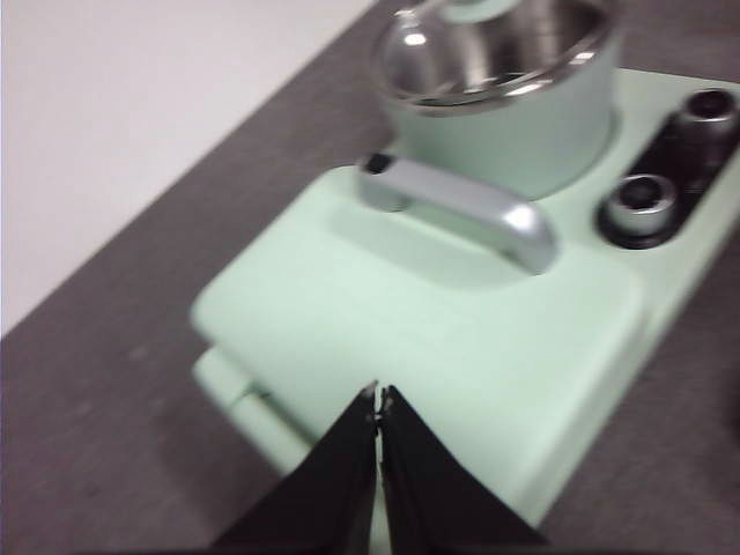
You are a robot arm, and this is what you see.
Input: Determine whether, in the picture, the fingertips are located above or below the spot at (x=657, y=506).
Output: Above
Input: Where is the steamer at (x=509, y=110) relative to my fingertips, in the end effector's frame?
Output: Right: 7.4 centimetres / up: 5.5 centimetres / forward: 21.3 centimetres
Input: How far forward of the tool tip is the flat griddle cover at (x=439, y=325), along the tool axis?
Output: 15.8 centimetres
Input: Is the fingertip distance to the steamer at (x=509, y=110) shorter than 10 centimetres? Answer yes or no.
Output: No
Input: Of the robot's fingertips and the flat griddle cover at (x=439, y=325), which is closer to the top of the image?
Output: The flat griddle cover at (x=439, y=325)
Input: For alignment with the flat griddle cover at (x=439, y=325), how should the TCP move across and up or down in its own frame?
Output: Right: 3.3 centimetres / down: 5.5 centimetres
